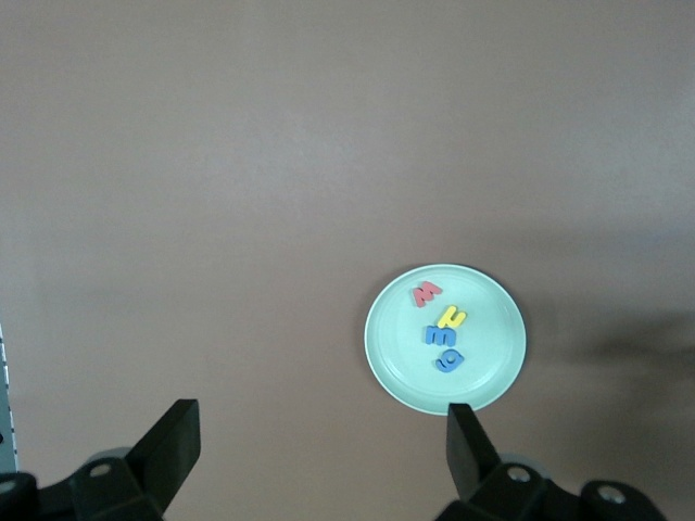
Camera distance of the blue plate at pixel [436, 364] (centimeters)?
About 55.4 centimetres.

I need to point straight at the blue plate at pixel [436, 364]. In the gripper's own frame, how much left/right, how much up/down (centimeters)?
Right by 12.2 centimetres and down by 10.2 centimetres.

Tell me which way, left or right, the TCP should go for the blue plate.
Right.

